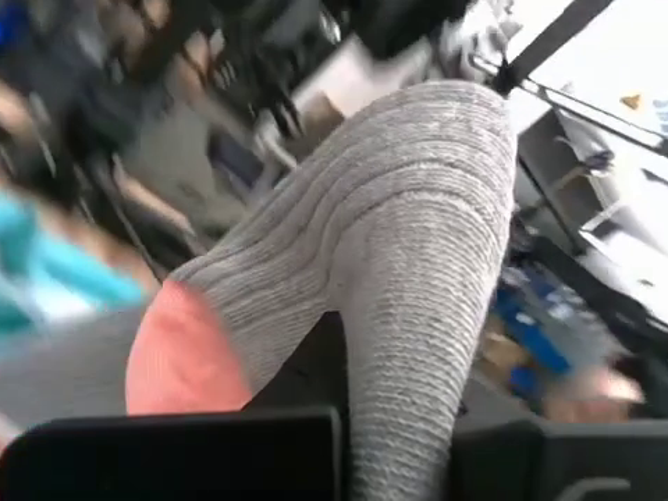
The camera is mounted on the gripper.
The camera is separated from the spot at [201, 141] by 2444 millimeters.
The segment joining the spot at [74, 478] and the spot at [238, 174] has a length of 2453 millimeters.
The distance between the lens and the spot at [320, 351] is 81 millimeters.
